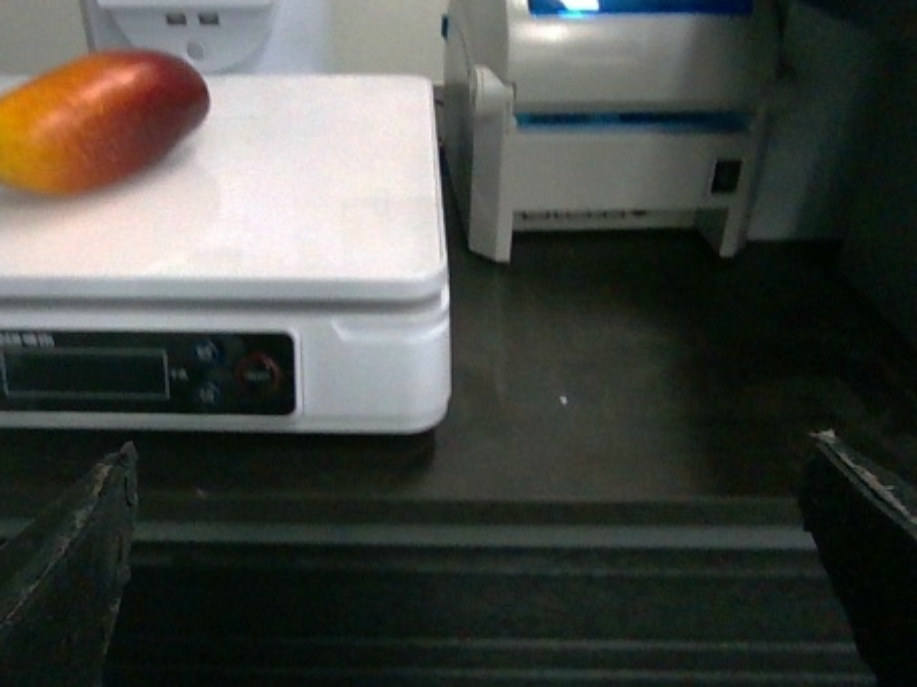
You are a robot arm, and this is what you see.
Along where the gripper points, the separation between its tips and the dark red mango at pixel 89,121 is 0.269 m.
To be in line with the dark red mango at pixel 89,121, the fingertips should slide 0.142 m left.
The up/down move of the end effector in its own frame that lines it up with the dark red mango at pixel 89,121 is 0.044 m down.
